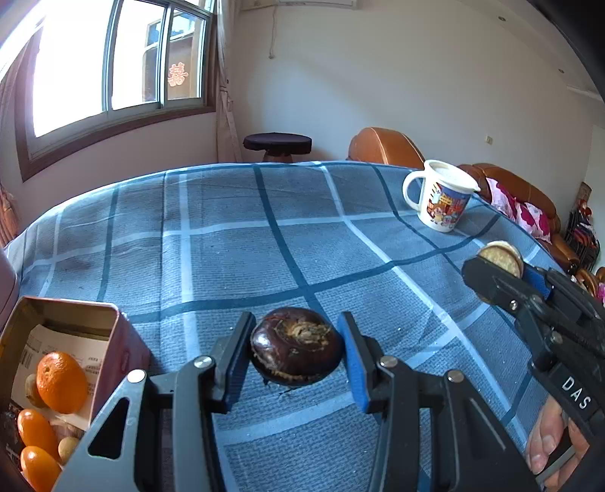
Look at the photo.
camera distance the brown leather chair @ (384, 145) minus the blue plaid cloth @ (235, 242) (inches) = 34
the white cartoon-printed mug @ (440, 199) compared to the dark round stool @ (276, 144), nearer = white cartoon-printed mug
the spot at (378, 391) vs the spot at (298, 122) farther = spot at (298, 122)
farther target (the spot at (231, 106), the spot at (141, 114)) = spot at (231, 106)
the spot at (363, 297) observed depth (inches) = 8
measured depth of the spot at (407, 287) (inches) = 8
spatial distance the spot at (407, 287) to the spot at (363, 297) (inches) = 2
